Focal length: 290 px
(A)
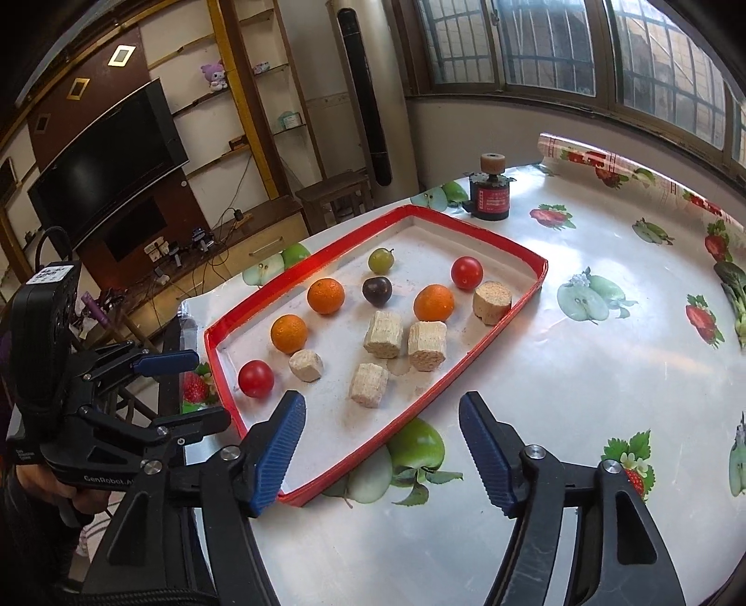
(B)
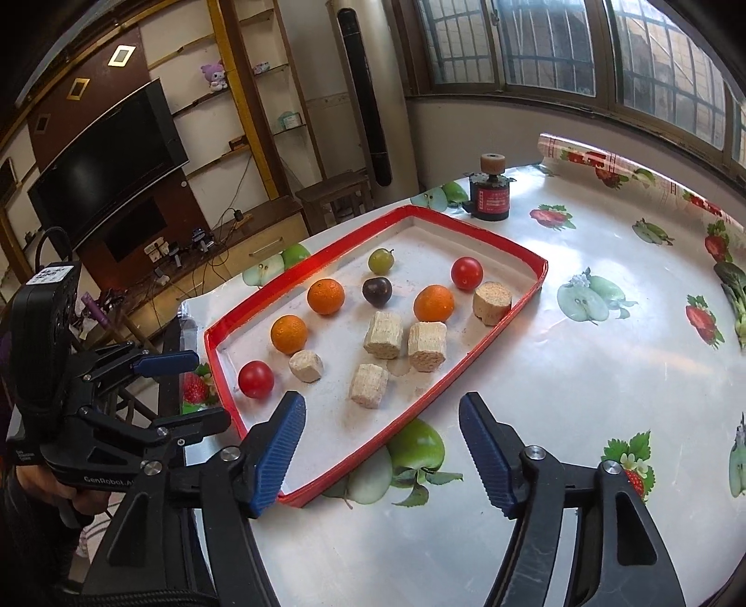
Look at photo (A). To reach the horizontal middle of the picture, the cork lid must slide left.
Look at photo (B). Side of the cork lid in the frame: right.
